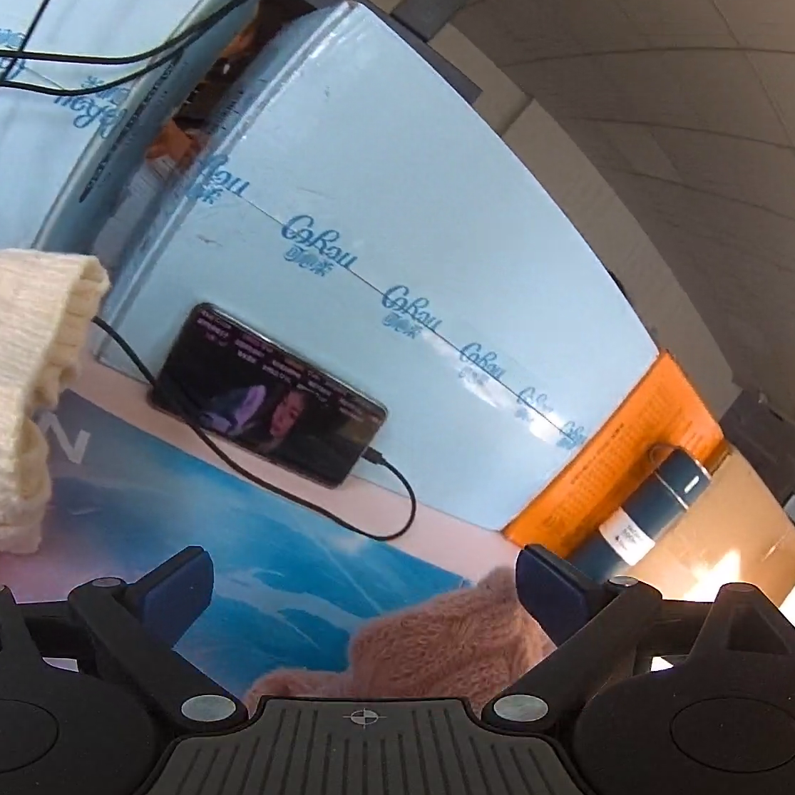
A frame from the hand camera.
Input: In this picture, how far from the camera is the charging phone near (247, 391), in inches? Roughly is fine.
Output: 13
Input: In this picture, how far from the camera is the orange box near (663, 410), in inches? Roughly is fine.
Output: 22
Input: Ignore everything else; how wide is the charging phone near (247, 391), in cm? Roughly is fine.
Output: 7
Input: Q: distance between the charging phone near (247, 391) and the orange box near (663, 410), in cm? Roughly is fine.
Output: 47
